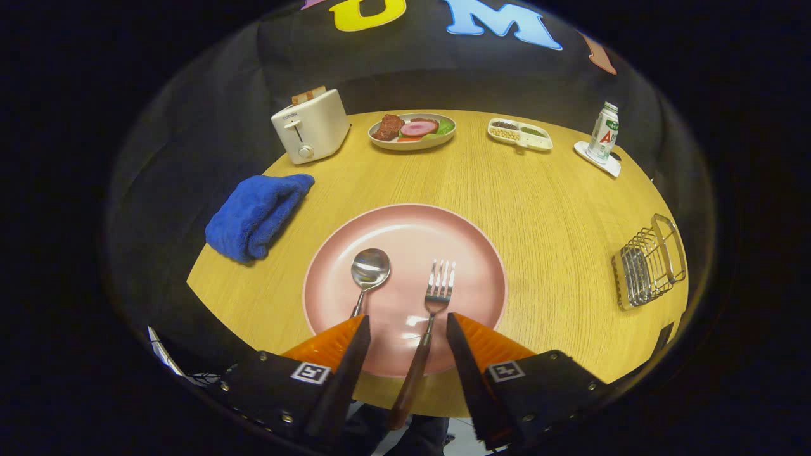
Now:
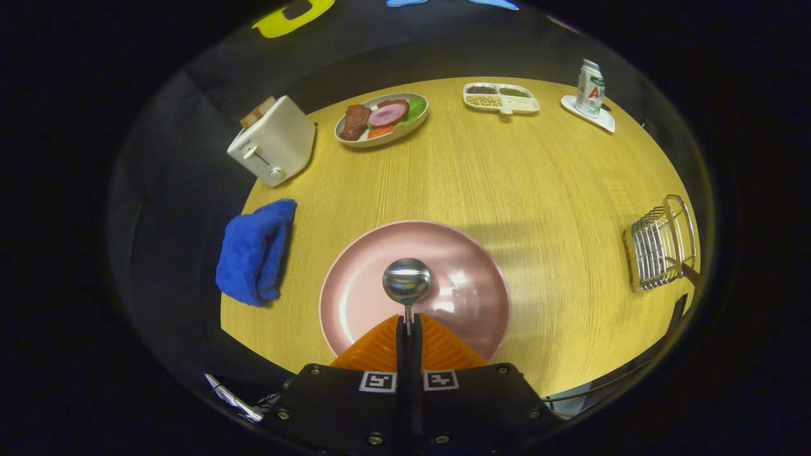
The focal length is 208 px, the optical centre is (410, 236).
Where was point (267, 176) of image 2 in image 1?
[296, 152]
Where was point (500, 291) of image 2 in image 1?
[497, 285]
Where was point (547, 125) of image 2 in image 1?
[556, 162]
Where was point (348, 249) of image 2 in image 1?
[356, 219]
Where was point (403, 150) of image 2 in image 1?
[426, 159]
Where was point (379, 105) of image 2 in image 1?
[412, 120]
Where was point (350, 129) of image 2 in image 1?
[383, 132]
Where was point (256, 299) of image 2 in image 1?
[242, 252]
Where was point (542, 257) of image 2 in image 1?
[535, 262]
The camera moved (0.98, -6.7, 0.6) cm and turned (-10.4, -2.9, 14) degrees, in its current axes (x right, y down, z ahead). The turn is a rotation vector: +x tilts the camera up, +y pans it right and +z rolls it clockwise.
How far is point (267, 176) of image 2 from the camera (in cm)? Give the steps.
In image 1: (296, 152)
Lens distortion: too large to triangulate
Depth by eye ~ 33.5 cm
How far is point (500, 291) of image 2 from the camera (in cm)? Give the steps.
In image 1: (497, 285)
Lens distortion: too large to triangulate
Depth by eye ~ 17.8 cm
